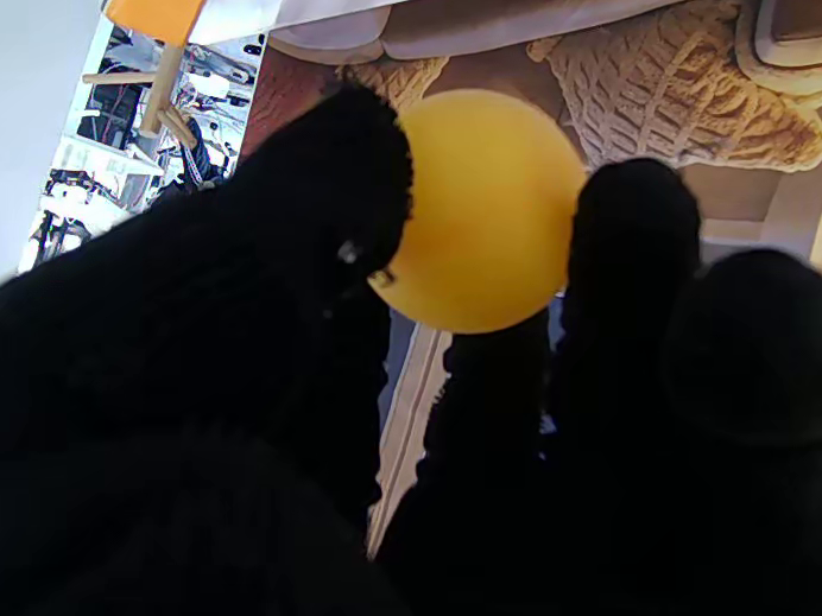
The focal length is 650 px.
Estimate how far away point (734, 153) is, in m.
0.483
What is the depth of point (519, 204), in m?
0.110
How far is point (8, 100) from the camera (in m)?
1.070
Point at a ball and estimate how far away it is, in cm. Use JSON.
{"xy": [474, 274], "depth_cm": 11.3}
